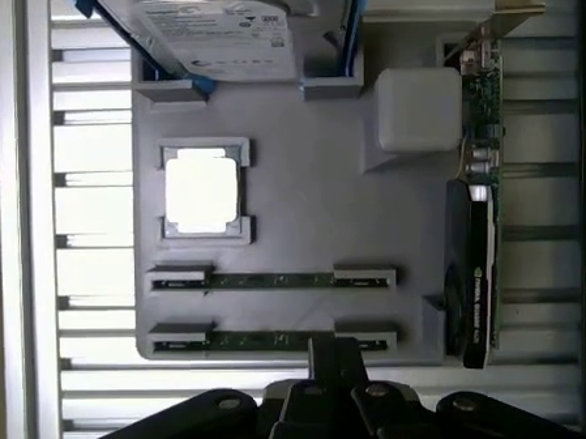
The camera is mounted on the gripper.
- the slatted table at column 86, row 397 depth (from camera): 0.335 m.
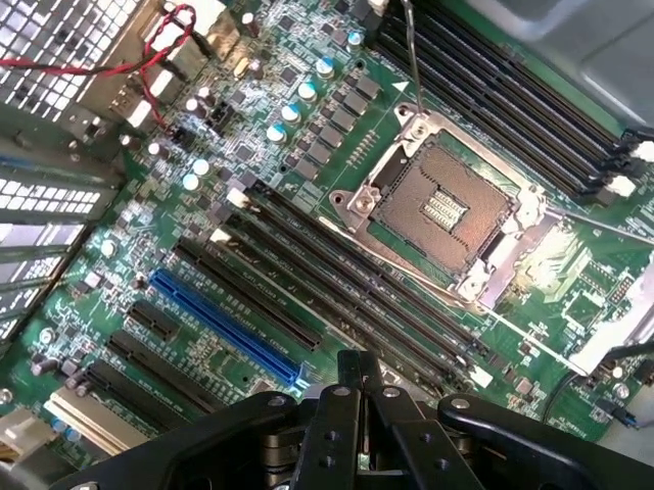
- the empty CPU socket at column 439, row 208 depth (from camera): 0.208 m.
